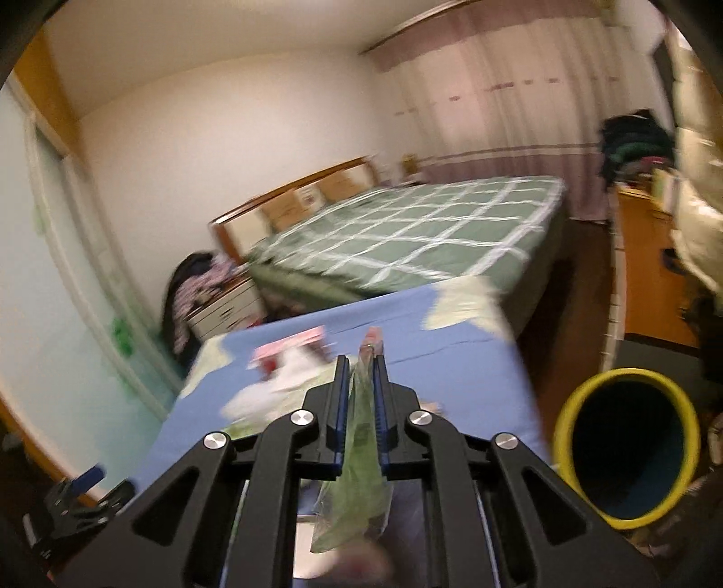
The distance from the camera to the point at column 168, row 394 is 1.3 m.
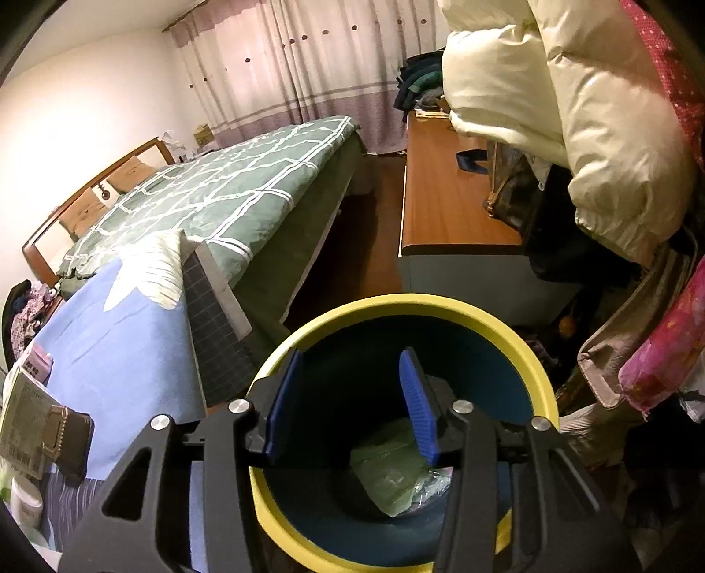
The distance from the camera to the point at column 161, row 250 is 0.3 m.
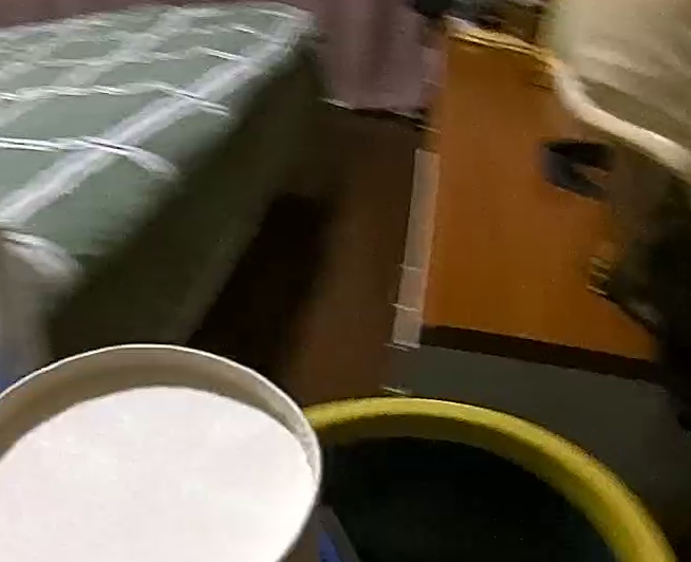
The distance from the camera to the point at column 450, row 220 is 0.8 m.
